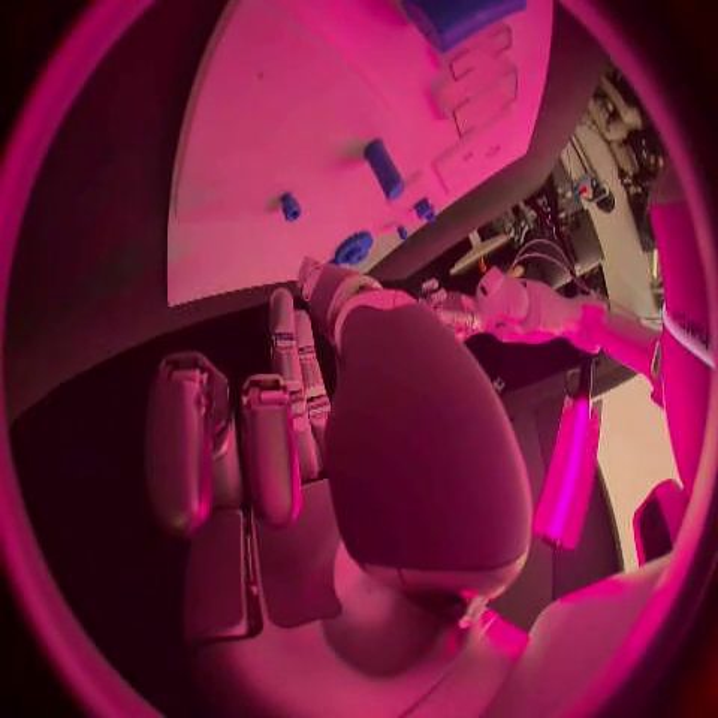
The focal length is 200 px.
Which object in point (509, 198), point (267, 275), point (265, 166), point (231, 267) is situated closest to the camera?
point (265, 166)

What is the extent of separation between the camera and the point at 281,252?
20.7cm

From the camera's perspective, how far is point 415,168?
0.175 m

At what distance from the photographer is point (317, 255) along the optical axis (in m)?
0.261

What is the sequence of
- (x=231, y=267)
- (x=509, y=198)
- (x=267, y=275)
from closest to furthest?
(x=231, y=267) → (x=267, y=275) → (x=509, y=198)

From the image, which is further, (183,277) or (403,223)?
(403,223)

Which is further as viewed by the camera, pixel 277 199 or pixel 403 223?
pixel 403 223

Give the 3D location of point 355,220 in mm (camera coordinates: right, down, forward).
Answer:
(3, -138, 228)

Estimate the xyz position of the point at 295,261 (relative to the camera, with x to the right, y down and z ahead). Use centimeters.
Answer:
(-7.5, -10.1, 24.3)

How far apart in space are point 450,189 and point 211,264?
0.326m

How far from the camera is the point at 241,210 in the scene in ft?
0.406

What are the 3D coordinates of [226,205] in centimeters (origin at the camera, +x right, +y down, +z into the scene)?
(-9.1, -8.8, 11.1)

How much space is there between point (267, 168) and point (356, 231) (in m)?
0.164

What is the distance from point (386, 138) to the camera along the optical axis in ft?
0.415

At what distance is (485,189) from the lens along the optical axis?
28.9cm

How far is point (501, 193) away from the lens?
1.114 ft

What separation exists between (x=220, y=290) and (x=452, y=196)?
0.362 metres

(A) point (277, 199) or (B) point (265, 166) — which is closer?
(B) point (265, 166)

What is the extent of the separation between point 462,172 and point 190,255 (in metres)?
0.323

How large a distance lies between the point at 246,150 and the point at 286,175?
39mm

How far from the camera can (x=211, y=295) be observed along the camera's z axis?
0.622 ft

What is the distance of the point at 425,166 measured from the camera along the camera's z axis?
177mm

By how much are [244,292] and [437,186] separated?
288 mm
